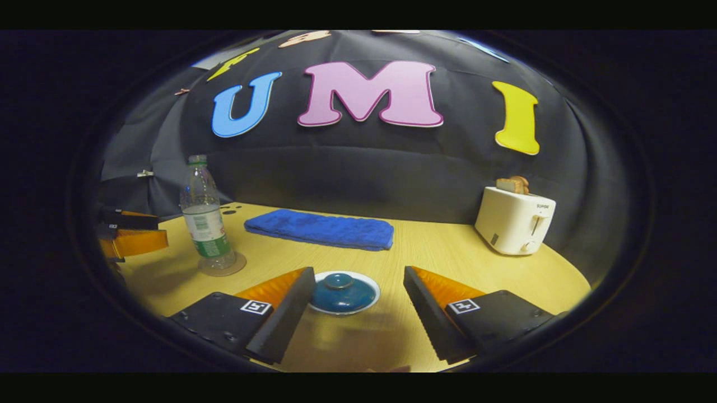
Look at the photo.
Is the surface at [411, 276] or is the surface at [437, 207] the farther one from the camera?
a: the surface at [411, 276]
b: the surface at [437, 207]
b
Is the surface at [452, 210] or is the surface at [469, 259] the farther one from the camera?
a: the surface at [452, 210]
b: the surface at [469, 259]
a
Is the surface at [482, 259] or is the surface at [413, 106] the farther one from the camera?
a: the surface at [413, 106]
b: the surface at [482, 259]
a
